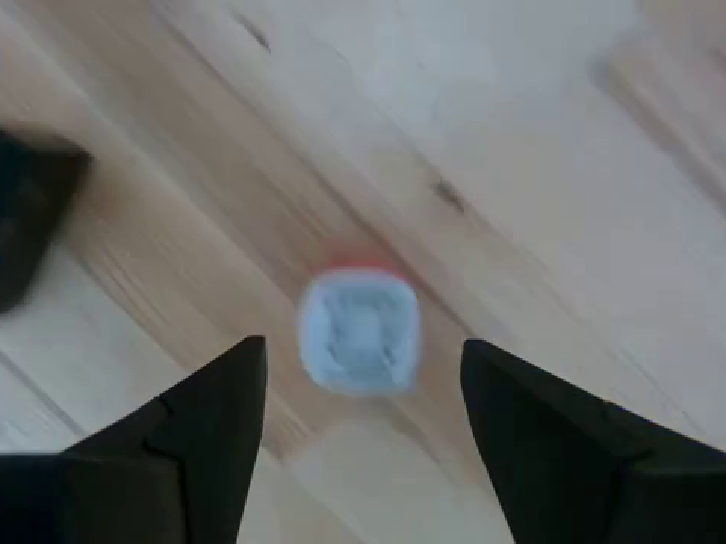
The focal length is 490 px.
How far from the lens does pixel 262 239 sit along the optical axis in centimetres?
15.6

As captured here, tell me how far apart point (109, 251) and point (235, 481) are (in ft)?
0.352

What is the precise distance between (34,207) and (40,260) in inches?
1.04

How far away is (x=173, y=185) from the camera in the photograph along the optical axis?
0.501 ft

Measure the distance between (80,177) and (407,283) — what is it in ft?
0.356

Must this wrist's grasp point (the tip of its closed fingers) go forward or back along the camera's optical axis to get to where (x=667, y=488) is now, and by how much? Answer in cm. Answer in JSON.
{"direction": "back", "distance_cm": 5.6}

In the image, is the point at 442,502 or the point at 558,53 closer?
the point at 558,53

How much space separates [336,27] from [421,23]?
0.081 ft

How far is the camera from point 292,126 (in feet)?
0.492

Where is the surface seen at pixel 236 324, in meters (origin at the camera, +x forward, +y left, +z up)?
(0.161, 0.042, -0.017)

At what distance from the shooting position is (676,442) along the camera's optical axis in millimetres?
66

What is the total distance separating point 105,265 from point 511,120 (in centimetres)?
13.7

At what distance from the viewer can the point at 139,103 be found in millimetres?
148

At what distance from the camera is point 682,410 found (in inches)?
6.59

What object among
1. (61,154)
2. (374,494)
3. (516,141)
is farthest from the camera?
(374,494)

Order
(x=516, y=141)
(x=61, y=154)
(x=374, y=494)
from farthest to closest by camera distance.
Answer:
1. (x=374, y=494)
2. (x=516, y=141)
3. (x=61, y=154)

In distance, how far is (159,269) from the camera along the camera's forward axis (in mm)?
157

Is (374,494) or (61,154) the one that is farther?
(374,494)

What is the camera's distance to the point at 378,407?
0.166 metres

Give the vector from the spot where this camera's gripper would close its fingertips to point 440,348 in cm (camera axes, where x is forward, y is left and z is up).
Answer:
(5.4, -2.4, -0.6)

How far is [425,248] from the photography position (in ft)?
0.515

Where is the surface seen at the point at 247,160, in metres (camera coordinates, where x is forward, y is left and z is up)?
(0.152, 0.036, 0.035)

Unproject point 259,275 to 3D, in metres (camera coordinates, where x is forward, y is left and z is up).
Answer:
(0.158, 0.034, -0.001)

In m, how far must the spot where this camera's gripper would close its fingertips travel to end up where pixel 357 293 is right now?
0.020

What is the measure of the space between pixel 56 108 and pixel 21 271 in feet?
0.174

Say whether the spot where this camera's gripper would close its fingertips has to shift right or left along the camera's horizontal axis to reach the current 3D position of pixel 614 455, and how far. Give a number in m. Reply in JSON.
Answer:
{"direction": "right", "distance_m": 0.030}
